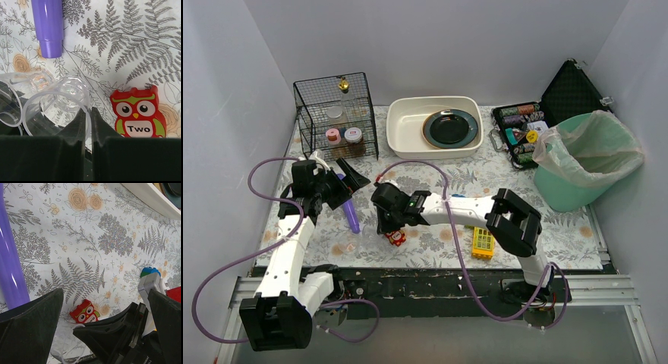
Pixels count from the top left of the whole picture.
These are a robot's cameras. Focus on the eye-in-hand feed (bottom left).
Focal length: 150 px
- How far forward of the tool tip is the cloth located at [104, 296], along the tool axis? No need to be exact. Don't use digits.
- eleven centimetres
